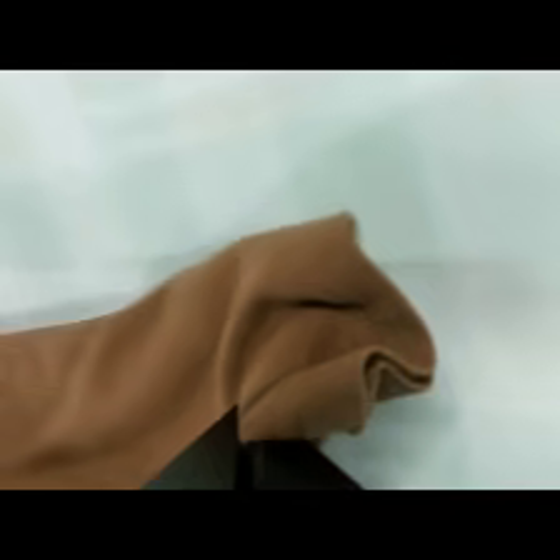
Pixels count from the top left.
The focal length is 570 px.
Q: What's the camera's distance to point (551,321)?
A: Approximately 14.4 cm
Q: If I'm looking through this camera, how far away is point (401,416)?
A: Approximately 18.2 cm
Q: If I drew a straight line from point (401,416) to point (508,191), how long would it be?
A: Approximately 7.8 cm
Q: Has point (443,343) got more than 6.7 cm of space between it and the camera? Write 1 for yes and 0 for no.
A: 1
